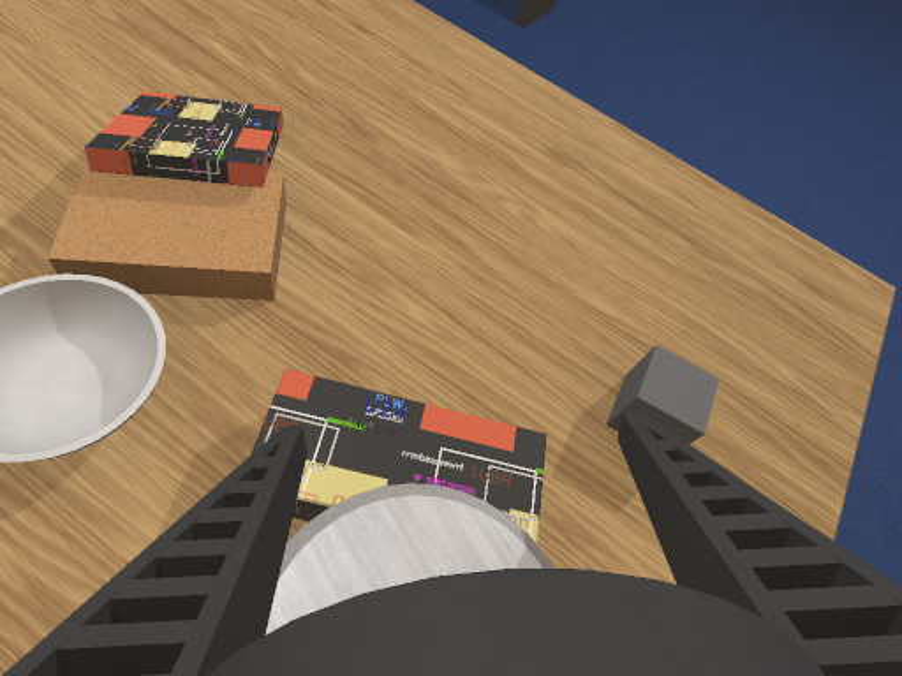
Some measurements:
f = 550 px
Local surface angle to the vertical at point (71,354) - 90°
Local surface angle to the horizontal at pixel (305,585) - 0°
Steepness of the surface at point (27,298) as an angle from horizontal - 64°
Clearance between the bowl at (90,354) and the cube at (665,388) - 0.20 m
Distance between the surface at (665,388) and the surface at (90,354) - 0.26 m
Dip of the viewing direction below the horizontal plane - 57°
